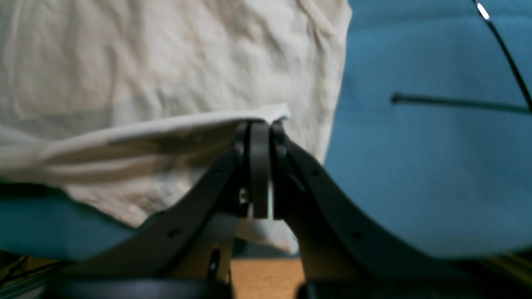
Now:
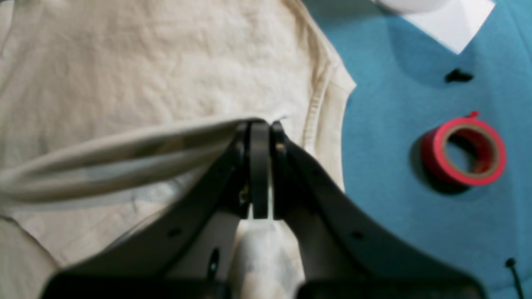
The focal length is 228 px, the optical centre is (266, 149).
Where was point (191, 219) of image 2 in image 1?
on the gripper
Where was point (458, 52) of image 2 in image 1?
out of view
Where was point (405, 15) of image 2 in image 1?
out of view
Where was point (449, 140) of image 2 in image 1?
out of view
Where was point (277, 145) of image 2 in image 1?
on the gripper
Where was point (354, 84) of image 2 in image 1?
out of view
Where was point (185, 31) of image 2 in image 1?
out of view
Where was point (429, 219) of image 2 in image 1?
out of view
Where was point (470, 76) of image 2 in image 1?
out of view
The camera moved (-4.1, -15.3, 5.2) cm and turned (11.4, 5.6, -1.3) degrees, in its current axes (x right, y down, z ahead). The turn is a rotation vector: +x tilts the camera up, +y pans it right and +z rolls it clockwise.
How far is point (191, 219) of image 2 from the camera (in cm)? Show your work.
In image 1: it moves with the camera, so can't triangulate
Depth by eye ≈ 6.2 cm
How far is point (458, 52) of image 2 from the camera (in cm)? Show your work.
In image 1: out of view, so can't triangulate
Depth by eye ≈ 18.7 cm
